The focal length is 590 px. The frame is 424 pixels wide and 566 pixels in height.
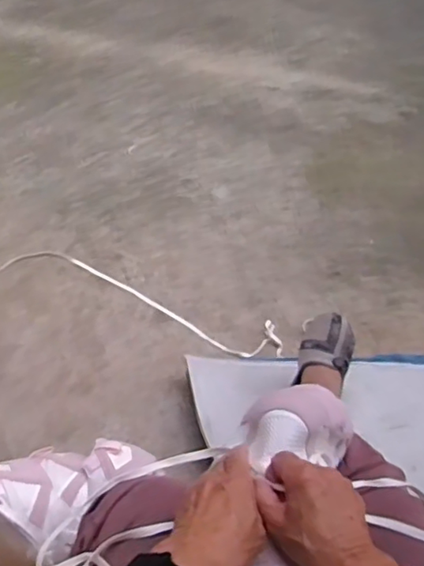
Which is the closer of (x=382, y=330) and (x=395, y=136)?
(x=382, y=330)

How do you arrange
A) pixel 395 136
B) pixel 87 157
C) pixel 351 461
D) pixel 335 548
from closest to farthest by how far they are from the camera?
pixel 335 548 < pixel 351 461 < pixel 87 157 < pixel 395 136

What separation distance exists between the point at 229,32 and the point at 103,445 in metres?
1.598

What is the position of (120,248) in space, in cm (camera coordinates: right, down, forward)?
(-20.1, -7.4, 128.1)

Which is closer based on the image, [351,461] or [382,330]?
[351,461]

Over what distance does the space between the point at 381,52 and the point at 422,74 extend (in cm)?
18.4

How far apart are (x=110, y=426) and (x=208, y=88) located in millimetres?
1092

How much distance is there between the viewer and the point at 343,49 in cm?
208.7

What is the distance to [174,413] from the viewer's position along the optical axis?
102.6cm

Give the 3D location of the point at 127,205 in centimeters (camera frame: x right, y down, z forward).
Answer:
(-19.8, -18.0, 136.8)

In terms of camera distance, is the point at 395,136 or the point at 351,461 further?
the point at 395,136

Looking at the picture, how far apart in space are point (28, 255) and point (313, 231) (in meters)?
0.645

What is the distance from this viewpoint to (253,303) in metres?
1.232

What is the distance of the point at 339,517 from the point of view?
47.2cm

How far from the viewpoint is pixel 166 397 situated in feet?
3.473

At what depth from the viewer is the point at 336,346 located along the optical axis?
0.978m

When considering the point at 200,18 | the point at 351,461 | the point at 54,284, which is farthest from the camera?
the point at 200,18

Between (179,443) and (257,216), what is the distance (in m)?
0.632

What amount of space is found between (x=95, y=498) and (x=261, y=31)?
1756 mm

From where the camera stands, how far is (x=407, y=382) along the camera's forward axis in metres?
1.083

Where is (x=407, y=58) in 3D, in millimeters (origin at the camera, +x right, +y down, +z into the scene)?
(611, -707, 1963)

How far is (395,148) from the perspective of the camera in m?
1.734

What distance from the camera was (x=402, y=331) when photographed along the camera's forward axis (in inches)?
48.61
